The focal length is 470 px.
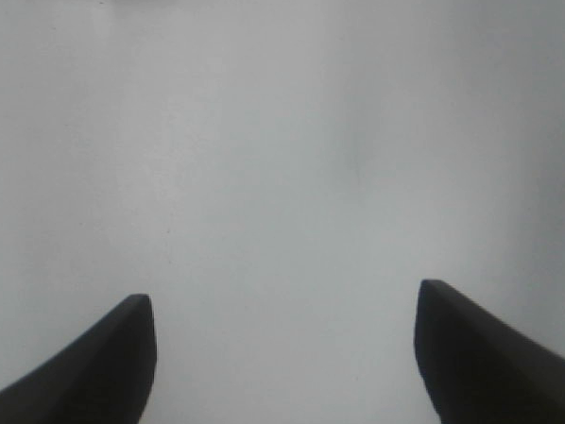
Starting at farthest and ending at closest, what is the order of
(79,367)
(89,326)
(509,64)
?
1. (89,326)
2. (509,64)
3. (79,367)

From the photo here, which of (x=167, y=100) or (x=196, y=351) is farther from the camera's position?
(x=196, y=351)

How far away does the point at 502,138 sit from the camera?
302mm

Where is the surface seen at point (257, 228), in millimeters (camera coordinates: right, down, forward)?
(-17, 11, 318)

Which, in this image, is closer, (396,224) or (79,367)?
(79,367)

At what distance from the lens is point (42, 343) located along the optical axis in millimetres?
341

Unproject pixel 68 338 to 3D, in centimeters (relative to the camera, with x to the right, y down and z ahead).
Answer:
(-15.2, 9.0, 33.9)

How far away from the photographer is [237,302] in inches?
13.01

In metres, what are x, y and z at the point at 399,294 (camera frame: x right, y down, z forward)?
(0.080, 0.056, 0.327)

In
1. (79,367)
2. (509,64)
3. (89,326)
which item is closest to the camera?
(79,367)

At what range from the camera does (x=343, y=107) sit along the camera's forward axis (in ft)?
0.982

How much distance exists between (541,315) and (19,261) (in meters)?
0.359

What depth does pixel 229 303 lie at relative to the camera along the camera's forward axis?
331 mm

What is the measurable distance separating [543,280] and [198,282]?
9.15 inches

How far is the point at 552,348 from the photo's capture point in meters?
0.333

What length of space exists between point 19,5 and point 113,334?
0.279m

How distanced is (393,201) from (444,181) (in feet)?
0.114

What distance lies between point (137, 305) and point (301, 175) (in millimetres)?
213

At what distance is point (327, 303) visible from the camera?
1.080ft

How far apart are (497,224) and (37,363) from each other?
335 millimetres

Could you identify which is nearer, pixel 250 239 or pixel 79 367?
pixel 79 367

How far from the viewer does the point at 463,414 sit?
9.5 centimetres

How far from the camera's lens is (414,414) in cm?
34.6
